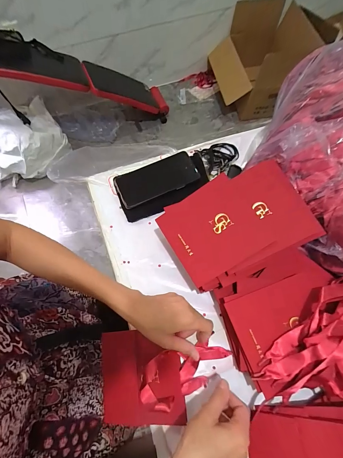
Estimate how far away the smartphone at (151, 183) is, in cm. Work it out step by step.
Edges: (119, 194), (193, 164)
Real size across the view ≈ 16.7 cm
Size in the image = √((193 − 119)² + (194 − 164)²) = 80 px
Focal length ≈ 230 px
Distance = focal length × real size / size in the image = 230 × 16.7 / 80 = 48.0 cm
